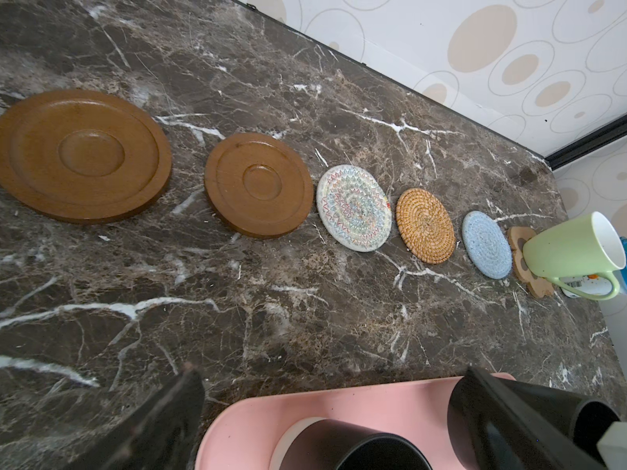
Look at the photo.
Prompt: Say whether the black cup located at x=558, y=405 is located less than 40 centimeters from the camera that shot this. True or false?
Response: True.

